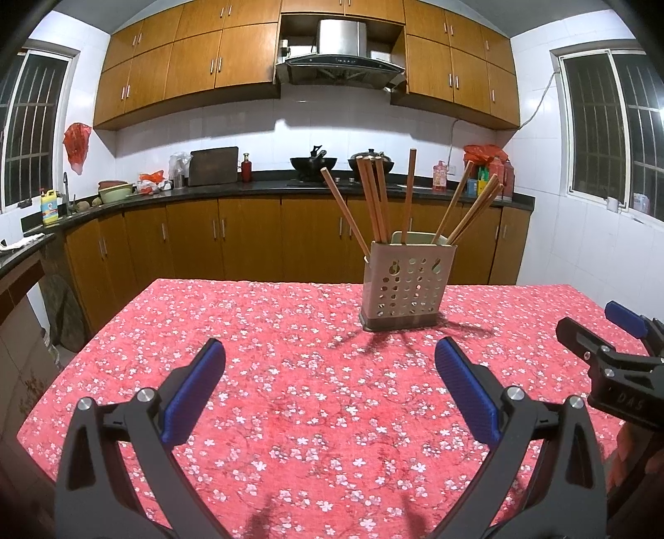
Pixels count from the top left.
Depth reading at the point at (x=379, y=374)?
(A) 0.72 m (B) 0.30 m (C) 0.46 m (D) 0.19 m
(B)
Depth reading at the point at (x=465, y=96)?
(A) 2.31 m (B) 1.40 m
(B)
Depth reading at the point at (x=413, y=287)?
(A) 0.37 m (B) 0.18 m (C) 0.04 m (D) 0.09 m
(A)
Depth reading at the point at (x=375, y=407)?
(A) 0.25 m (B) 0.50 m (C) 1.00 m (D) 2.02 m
(A)
